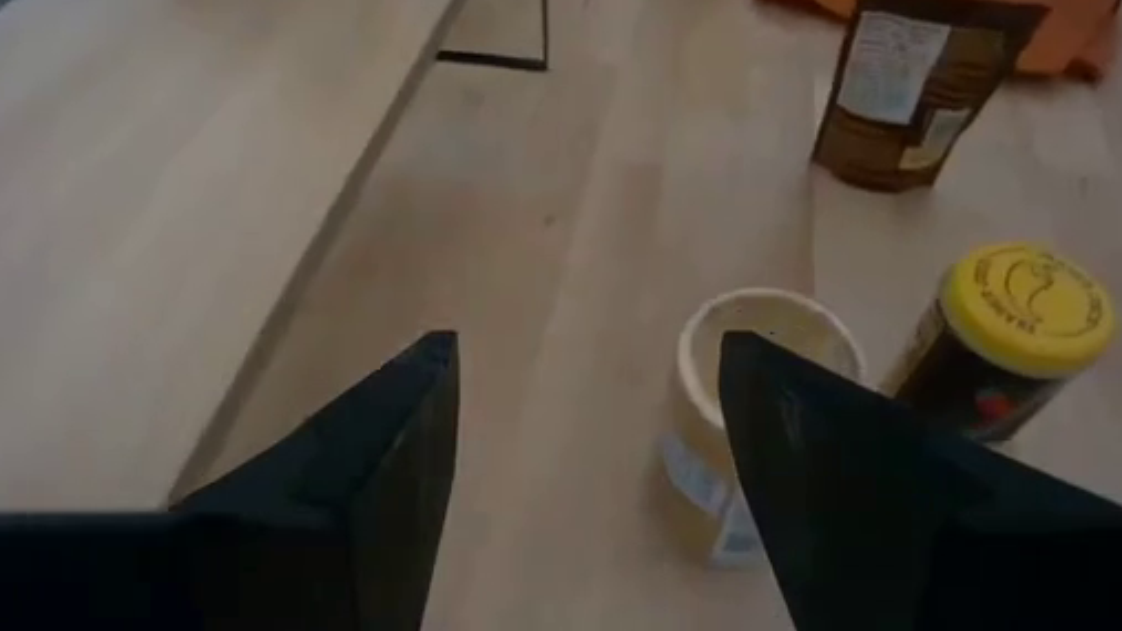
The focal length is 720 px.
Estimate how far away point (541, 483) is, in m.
0.311
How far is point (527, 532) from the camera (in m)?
0.298
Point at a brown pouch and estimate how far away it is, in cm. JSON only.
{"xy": [932, 45], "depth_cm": 34.7}
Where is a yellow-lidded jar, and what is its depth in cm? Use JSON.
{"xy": [1016, 326], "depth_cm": 22.8}
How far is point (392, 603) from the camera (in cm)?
7.2
